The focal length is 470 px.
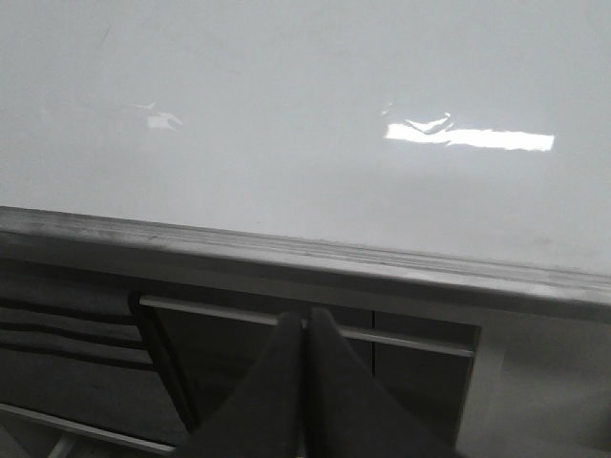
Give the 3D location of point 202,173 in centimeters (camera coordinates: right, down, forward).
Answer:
(-7.2, -3.1, 31.4)

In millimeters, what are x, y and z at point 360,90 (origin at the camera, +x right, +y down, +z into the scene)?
(30, -77, 278)

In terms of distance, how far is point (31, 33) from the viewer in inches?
13.33

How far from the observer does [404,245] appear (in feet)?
0.931

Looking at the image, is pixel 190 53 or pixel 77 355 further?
pixel 77 355

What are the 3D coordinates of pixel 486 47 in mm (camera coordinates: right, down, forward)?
(96, -93, 255)

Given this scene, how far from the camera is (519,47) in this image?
251 mm

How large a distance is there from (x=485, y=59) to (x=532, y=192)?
77mm

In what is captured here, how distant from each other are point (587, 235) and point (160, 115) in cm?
27.1

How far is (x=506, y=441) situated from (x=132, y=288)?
369mm

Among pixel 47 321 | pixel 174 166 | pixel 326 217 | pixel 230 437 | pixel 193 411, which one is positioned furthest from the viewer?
pixel 193 411

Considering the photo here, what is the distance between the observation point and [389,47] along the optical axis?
27.0cm

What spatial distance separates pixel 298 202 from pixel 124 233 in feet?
0.425

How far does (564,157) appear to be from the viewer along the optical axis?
254mm

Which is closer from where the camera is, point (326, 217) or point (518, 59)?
point (518, 59)

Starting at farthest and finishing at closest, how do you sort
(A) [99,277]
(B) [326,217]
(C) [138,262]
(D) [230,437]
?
(A) [99,277] > (C) [138,262] > (B) [326,217] > (D) [230,437]

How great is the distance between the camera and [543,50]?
248 millimetres

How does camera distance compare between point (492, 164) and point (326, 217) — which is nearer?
point (492, 164)

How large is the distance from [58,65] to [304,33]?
18.3cm

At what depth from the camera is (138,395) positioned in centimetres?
55.0

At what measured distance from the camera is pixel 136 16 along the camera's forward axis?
1.030 ft

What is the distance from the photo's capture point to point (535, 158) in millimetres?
258

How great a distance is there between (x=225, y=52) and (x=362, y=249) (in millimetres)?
152
